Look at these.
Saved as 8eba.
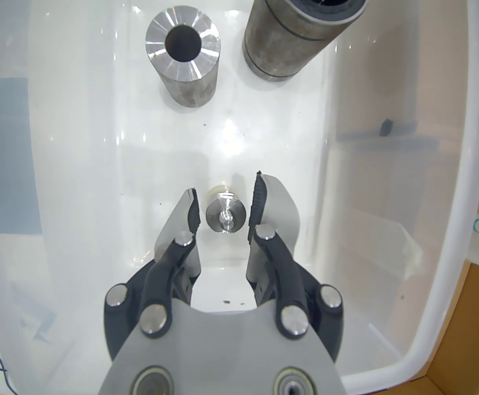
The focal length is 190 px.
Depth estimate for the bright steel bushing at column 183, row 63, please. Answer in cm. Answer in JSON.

{"value_cm": 9.0}

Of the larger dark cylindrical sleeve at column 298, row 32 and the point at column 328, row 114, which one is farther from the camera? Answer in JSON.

{"value": "point at column 328, row 114"}

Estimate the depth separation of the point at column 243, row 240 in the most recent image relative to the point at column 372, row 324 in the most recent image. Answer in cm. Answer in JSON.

{"value_cm": 4.8}

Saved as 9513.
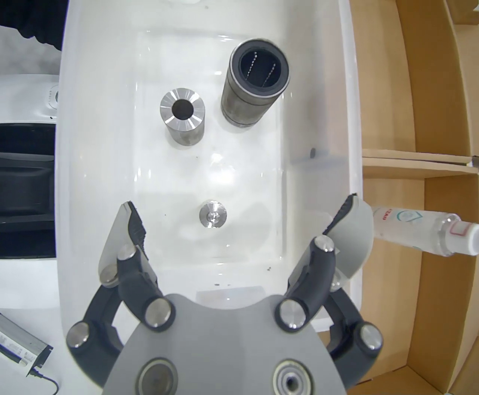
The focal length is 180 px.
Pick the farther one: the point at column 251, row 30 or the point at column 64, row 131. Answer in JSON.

{"value": "point at column 251, row 30"}

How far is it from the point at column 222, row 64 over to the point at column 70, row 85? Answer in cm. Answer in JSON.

{"value_cm": 15.6}

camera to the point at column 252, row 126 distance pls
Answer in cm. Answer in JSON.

{"value_cm": 21.2}

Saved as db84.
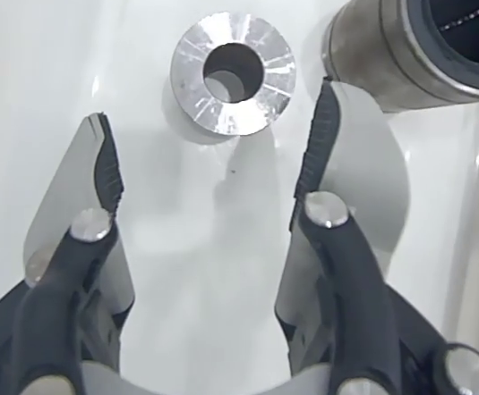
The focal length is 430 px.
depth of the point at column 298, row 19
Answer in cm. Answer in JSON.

{"value_cm": 17.0}

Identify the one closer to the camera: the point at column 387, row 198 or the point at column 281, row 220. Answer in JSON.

{"value": "point at column 387, row 198"}

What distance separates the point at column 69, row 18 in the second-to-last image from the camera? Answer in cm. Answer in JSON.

{"value_cm": 9.5}

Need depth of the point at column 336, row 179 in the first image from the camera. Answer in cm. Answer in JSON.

{"value_cm": 15.6}

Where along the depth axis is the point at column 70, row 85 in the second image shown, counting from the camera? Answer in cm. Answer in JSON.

{"value_cm": 10.4}

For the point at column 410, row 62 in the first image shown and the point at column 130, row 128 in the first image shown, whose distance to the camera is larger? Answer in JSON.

{"value": "point at column 130, row 128 in the first image shown"}

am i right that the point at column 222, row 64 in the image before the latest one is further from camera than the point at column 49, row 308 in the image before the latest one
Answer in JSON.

{"value": false}

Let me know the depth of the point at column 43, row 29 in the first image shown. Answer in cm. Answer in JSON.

{"value_cm": 7.1}

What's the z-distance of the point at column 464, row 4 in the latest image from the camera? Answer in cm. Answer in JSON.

{"value_cm": 12.8}

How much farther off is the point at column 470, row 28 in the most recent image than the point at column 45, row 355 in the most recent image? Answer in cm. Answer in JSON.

{"value_cm": 6.4}

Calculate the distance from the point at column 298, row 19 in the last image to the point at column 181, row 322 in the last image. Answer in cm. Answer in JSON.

{"value_cm": 13.4}

